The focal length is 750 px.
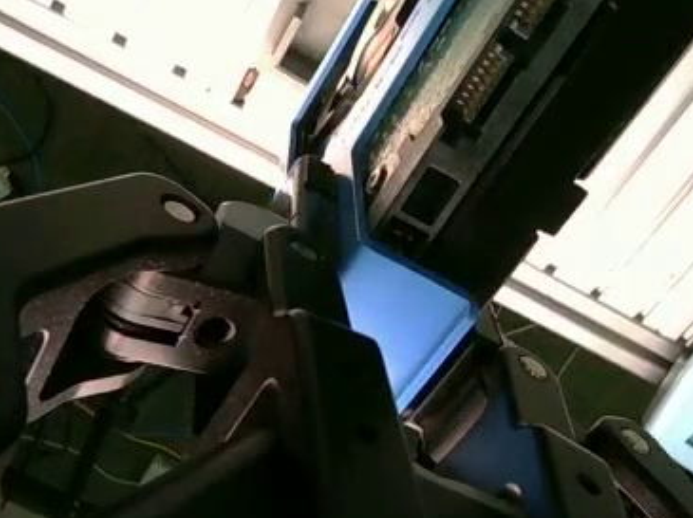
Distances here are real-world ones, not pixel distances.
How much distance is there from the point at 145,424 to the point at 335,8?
129.4 centimetres

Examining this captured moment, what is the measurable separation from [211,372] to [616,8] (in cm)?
7.9

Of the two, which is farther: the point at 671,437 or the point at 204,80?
the point at 671,437

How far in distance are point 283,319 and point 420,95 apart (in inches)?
2.50

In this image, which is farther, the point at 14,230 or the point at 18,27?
the point at 18,27

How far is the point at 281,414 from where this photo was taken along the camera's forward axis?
0.284 ft

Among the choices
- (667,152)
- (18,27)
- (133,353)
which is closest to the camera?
(133,353)

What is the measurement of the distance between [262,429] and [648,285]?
496 millimetres

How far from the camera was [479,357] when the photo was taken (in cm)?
13.3

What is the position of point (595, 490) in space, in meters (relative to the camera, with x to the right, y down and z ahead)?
(0.033, 0.031, 0.098)

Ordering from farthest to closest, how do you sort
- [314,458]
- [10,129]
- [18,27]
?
[10,129] > [18,27] > [314,458]

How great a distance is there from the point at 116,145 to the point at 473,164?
1.319m

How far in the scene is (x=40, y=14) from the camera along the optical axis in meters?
0.446

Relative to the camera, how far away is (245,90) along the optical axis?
1.541ft

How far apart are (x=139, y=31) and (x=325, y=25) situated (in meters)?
0.112

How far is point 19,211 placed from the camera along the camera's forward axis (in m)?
0.092

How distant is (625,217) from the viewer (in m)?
0.509

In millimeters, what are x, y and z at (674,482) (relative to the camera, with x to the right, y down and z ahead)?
(51, 35, 117)

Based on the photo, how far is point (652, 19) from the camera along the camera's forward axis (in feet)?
0.358

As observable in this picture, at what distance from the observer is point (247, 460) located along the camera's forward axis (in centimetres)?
8.1

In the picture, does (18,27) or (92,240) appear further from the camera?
(18,27)

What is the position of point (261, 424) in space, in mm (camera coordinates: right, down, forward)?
(-10, 20, 90)

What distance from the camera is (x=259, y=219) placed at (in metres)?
0.128
